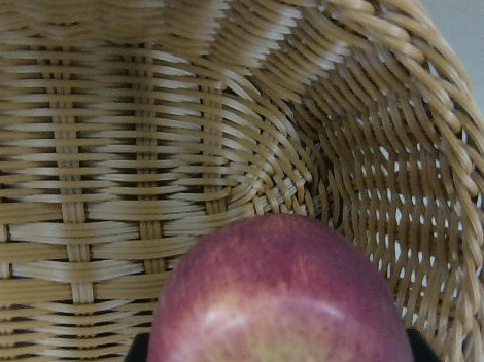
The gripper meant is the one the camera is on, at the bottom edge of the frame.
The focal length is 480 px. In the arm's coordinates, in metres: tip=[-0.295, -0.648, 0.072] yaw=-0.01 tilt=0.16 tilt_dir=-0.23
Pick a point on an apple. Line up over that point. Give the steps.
Apple: at (279, 327)
Going straight down, the gripper lands at: (274, 351)
Error right in the picture: about -0.003 m
Error up in the picture: about 0.019 m
Picture right, in the arm's axes = (cos(yaw), sin(yaw)) = (cos(-0.01), sin(-0.01)) = (1.000, -0.010)
Picture up, in the arm's axes = (-sin(yaw), cos(yaw)) = (0.010, 1.000)
Move = error right * picture right + error up * picture up = -0.003 * (1.000, -0.010) + 0.019 * (0.010, 1.000) = (-0.003, 0.019) m
Goal = tip + move = (-0.295, -0.648) + (-0.003, 0.019) = (-0.298, -0.629) m
Distance to move = sqrt((-0.003)^2 + 0.019^2) = 0.019 m
Already lined up (within 0.02 m)? 0.019 < 0.02, so yes
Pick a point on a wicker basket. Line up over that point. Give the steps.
Wicker basket: at (126, 93)
Going straight down, the gripper lands at: (274, 351)
Error right in the picture: about -0.048 m
Error up in the picture: about 0.089 m
Picture right, in the arm's axes = (cos(yaw), sin(yaw)) = (cos(-0.01), sin(-0.01)) = (1.000, -0.010)
Picture up, in the arm's axes = (-sin(yaw), cos(yaw)) = (0.010, 1.000)
Move = error right * picture right + error up * picture up = -0.048 * (1.000, -0.010) + 0.089 * (0.010, 1.000) = (-0.047, 0.089) m
Goal = tip + move = (-0.295, -0.648) + (-0.047, 0.089) = (-0.342, -0.559) m
Distance to move = sqrt((-0.047)^2 + 0.089^2) = 0.101 m
Already lined up (within 0.02 m)? 0.101 >= 0.02, so no
